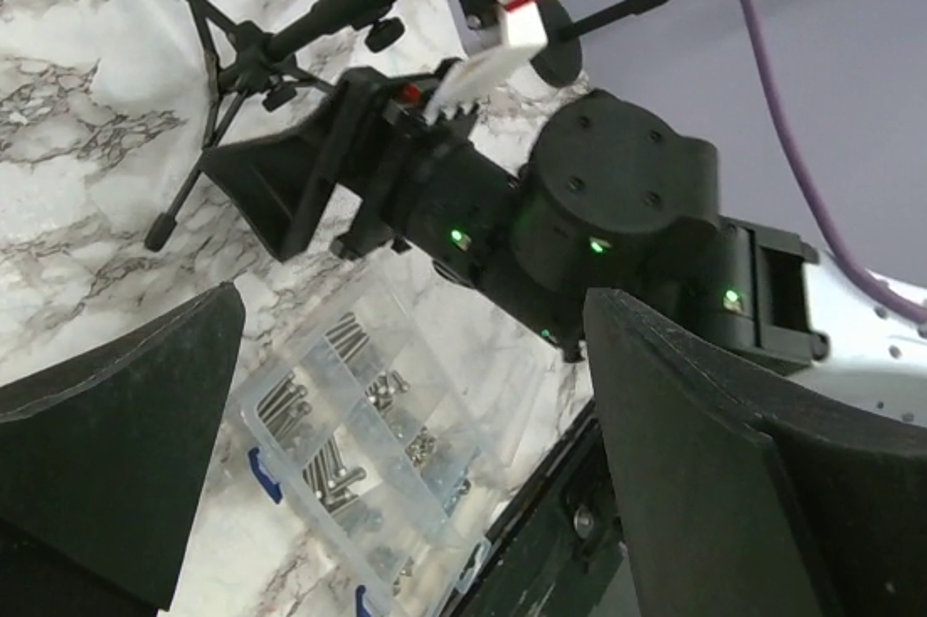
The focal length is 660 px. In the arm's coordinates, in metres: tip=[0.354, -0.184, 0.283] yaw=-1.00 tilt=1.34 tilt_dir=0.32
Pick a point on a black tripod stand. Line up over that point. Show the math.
Black tripod stand: pixel (263, 68)
Where the gripper would land: (39, 393)
Error right in the picture ~ 0.059 m
Error up in the picture ~ 0.181 m
Picture right, in the arm's axes = (cos(yaw), sin(yaw)) = (cos(-1.00), sin(-1.00)) = (0.540, -0.841)
Picture up, in the arm's axes = (-sin(yaw), cos(yaw)) = (0.841, 0.540)
Move = error right * picture right + error up * picture up = 0.059 * (0.540, -0.841) + 0.181 * (0.841, 0.540) = (0.184, 0.048) m
New position = tip + move = (0.354, -0.184) + (0.184, 0.048) = (0.538, -0.136) m
Length of the move = sqrt(0.184**2 + 0.048**2) = 0.190 m
Already lined up (within 0.02 m)? 0.190 >= 0.02, so no
